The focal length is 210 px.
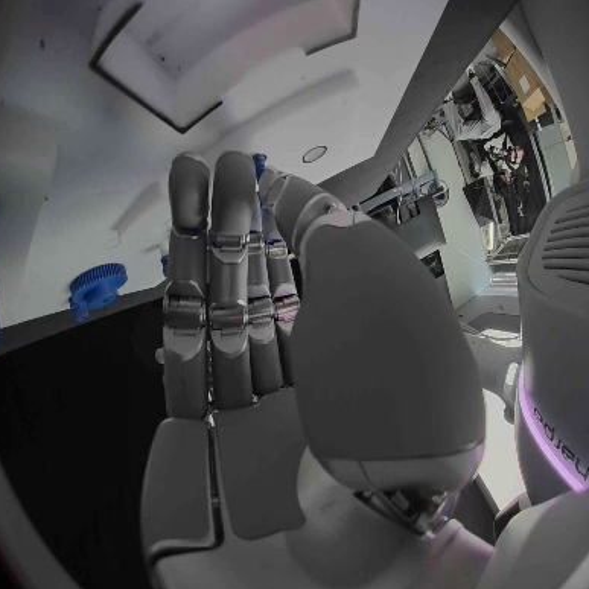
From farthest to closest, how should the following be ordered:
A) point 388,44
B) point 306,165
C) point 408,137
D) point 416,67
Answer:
point 408,137 > point 306,165 > point 416,67 > point 388,44

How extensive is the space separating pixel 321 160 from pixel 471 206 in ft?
11.687

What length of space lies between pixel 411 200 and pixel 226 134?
1.642m

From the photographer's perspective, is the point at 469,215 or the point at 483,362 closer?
the point at 483,362

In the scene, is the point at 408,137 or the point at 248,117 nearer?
the point at 248,117

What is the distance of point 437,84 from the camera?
0.356ft

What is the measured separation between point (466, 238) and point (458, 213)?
35.9cm

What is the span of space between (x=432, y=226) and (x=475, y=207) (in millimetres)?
2040

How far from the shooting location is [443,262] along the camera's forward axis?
2.784 metres

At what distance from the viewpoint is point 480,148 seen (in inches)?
62.50

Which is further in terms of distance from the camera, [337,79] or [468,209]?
[468,209]

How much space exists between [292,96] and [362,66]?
0.040 meters

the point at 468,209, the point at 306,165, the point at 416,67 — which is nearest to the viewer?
the point at 416,67

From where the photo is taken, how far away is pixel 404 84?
9.7 centimetres

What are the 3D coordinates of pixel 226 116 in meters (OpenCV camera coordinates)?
(-0.036, -0.068, 0.082)

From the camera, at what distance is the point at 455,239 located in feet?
8.625

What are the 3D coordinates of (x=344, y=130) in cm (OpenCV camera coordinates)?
(3.7, -10.2, 13.4)

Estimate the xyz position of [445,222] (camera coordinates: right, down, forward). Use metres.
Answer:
(2.405, -0.876, 2.620)

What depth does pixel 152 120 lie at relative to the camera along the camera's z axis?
0.203ft

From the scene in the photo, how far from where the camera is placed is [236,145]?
0.331 ft

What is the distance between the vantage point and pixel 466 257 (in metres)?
2.627

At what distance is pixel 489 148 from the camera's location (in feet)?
4.898

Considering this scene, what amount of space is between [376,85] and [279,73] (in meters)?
0.069
